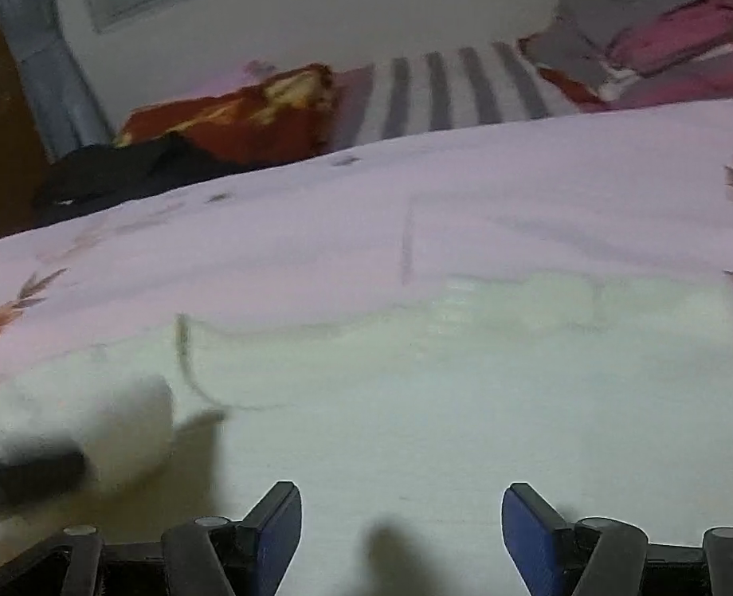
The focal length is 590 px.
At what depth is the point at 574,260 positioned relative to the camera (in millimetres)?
296

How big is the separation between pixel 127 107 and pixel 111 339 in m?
1.824

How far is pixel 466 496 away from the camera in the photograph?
20.1 centimetres

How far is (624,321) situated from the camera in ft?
0.819

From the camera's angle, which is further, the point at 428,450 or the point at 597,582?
the point at 428,450

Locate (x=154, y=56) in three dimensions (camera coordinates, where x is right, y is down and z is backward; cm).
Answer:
(-71.5, -82.2, -179.5)

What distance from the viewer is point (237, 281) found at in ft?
1.165

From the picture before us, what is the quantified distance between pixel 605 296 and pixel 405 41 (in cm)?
169.9

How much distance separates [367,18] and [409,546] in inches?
71.28

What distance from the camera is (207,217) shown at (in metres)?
0.442

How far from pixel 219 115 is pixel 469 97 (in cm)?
60.1

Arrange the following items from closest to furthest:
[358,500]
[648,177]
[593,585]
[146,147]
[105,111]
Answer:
[593,585] < [358,500] < [648,177] < [146,147] < [105,111]

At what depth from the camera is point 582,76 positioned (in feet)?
4.063

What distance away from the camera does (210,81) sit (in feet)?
6.041

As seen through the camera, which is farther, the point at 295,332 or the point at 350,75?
the point at 350,75

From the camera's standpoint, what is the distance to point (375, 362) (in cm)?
26.8

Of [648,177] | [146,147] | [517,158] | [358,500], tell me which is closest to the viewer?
[358,500]

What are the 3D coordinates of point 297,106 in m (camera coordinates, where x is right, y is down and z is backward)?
(-0.144, -0.396, -1.178)

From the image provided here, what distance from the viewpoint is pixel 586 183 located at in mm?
353

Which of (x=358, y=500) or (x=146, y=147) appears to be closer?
(x=358, y=500)

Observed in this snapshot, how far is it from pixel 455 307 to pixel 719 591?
224mm

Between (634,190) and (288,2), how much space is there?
1.673 metres

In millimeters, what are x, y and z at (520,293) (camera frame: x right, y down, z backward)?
(74, -3, -280)
